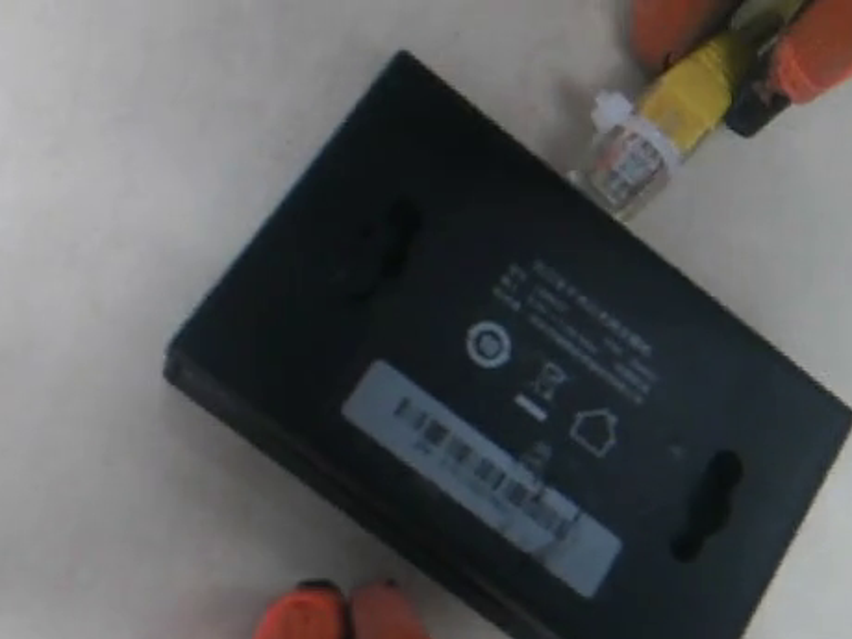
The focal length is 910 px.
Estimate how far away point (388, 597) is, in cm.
10.9
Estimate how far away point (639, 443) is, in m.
0.12
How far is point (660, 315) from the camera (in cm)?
12.6
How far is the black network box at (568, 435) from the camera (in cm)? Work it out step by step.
True size ≈ 8.2 cm
Edges: (276, 208), (766, 589)
Size in the image = √((766 − 276)² + (589 − 208)²) = 621 px
Depth = focal length × true size / size in the image = 910 × 8.2 / 621 = 12.0 cm
